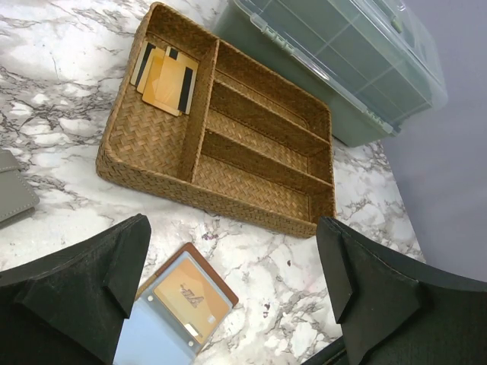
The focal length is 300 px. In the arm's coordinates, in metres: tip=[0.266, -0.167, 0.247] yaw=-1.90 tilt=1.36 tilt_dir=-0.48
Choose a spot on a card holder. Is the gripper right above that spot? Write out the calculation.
Card holder: at (19, 199)
Where the gripper would land: (116, 278)
Error right in the picture: about -0.103 m
Error up in the picture: about 0.061 m
Picture right, in the arm's axes = (cos(yaw), sin(yaw)) = (cos(-1.90), sin(-1.90)) = (-0.323, -0.946)
Picture up, in the arm's axes = (-sin(yaw), cos(yaw)) = (0.946, -0.323)
Move = error right * picture right + error up * picture up = -0.103 * (-0.323, -0.946) + 0.061 * (0.946, -0.323) = (0.091, 0.078) m
Target = tip + move = (0.266, -0.167) + (0.091, 0.078) = (0.357, -0.089) m
Length of the move = sqrt(0.091^2 + 0.078^2) = 0.120 m
Lined up (within 0.02 m)? 0.120 >= 0.02, so no
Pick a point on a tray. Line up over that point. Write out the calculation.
Tray: at (247, 157)
Where the gripper would land: (116, 278)
Error right in the picture: about 0.144 m
Error up in the picture: about 0.177 m
Picture right, in the arm's axes = (cos(yaw), sin(yaw)) = (cos(-1.90), sin(-1.90)) = (-0.323, -0.946)
Picture up, in the arm's axes = (-sin(yaw), cos(yaw)) = (0.946, -0.323)
Move = error right * picture right + error up * picture up = 0.144 * (-0.323, -0.946) + 0.177 * (0.946, -0.323) = (0.121, -0.193) m
Target = tip + move = (0.266, -0.167) + (0.121, -0.193) = (0.387, -0.360) m
Length of the move = sqrt(0.121^2 + (-0.193)^2) = 0.228 m
Already lined up (within 0.02 m)? 0.228 >= 0.02, so no
